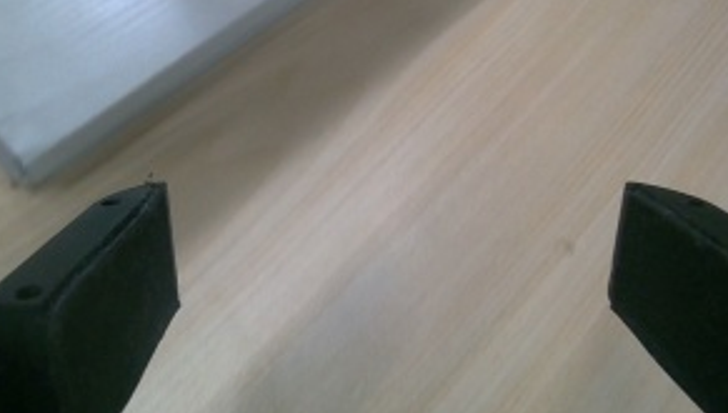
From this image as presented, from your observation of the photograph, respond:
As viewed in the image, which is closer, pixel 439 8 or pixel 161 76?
pixel 161 76

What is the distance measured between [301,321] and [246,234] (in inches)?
1.25

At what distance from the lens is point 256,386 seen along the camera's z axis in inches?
5.73

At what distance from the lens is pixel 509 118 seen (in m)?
0.190

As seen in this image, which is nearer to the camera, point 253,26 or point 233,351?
point 233,351

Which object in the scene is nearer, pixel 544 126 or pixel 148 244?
pixel 148 244

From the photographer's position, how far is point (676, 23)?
8.55 inches

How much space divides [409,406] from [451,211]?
0.196 ft

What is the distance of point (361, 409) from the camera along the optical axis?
0.477 ft

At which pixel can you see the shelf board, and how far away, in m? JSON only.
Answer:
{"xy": [6, 13], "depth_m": 0.178}

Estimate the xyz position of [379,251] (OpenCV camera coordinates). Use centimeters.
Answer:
(0.4, 1.3, 16.5)

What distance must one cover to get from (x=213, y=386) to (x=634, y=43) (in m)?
0.193

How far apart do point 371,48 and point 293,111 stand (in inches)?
1.59

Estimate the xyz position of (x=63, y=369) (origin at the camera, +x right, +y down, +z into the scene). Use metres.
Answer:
(-0.035, 0.019, 0.063)

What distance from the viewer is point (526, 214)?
0.174 meters

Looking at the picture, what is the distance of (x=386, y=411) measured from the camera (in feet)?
0.477

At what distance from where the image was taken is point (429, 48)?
0.664 feet

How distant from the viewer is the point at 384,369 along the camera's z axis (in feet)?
0.493
